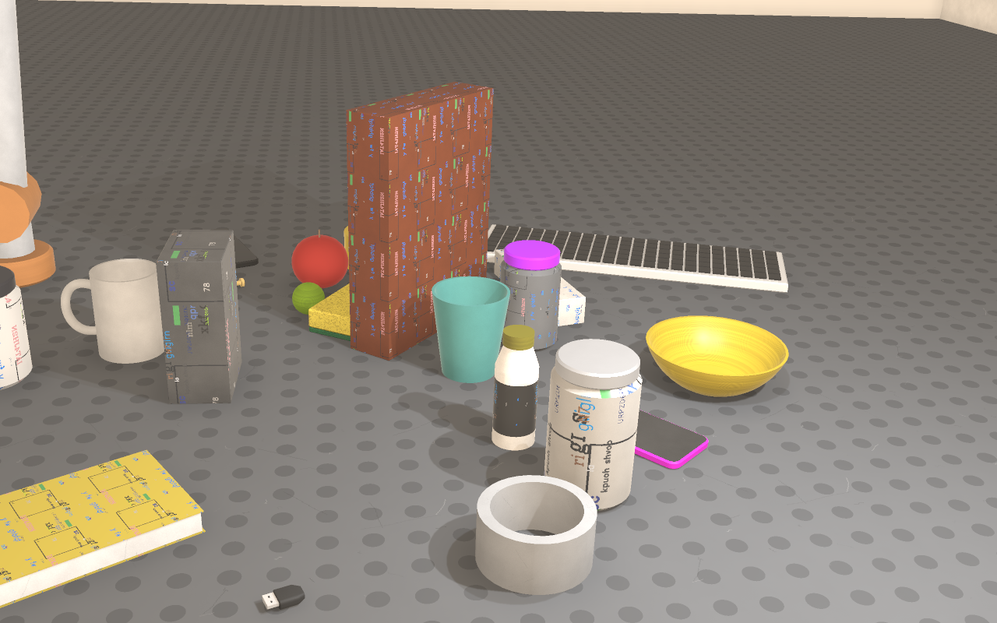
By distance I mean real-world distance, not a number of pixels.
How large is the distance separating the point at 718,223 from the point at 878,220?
0.279 meters

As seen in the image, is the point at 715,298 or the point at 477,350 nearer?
the point at 477,350

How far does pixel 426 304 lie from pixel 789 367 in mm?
427

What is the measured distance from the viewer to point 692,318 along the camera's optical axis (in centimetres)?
120.8

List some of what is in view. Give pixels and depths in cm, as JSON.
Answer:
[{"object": "bottle", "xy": [516, 390], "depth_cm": 98.1}, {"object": "mug", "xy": [121, 310], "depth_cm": 111.8}]

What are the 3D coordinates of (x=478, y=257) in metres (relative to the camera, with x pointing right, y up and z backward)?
(-0.025, 0.067, -1.291)

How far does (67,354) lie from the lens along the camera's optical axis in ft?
3.797

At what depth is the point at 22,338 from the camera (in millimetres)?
1083

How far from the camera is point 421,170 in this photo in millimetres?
1138

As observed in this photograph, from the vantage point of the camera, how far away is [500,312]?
1105mm

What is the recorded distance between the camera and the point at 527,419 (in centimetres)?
99.8

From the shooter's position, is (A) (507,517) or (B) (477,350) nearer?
(A) (507,517)

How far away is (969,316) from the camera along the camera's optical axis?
136.3 centimetres

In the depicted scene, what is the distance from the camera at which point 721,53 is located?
10.610 ft

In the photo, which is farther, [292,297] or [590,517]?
[292,297]

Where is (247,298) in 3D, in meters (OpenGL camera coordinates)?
(-0.320, 0.016, -1.322)

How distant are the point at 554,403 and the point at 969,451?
1.484 feet

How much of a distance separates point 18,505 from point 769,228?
47.05 inches
